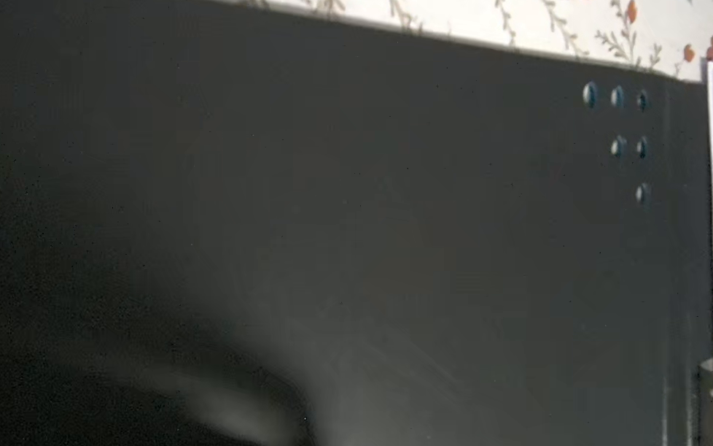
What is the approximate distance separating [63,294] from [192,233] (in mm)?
23

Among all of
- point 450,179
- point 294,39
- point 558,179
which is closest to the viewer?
point 294,39

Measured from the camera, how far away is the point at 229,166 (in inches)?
3.70

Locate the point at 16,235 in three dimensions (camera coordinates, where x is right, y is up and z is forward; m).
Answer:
(-0.053, -0.002, 0.075)

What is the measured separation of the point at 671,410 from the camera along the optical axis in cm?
18.9

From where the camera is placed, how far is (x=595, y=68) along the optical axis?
0.526 ft

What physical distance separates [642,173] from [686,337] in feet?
0.223

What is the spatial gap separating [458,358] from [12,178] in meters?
0.103

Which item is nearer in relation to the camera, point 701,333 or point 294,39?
point 294,39

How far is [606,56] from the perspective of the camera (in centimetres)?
16.7

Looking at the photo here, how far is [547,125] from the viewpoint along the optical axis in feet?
0.484

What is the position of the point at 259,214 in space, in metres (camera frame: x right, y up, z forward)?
(-0.020, 0.001, 0.097)

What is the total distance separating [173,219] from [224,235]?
10 mm

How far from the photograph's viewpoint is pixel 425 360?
0.394 ft

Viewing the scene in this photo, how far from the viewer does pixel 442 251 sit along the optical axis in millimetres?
124

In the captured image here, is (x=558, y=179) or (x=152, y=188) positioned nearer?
(x=152, y=188)

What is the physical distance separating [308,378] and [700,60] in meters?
0.202

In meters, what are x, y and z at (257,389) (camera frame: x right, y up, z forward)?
(-0.020, -0.031, 0.096)

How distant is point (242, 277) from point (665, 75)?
178 millimetres

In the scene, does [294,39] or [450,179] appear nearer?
[294,39]

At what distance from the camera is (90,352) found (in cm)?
8.0

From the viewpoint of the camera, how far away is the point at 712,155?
0.206 m

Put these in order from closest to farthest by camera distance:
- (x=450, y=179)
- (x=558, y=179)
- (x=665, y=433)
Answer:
(x=450, y=179), (x=558, y=179), (x=665, y=433)
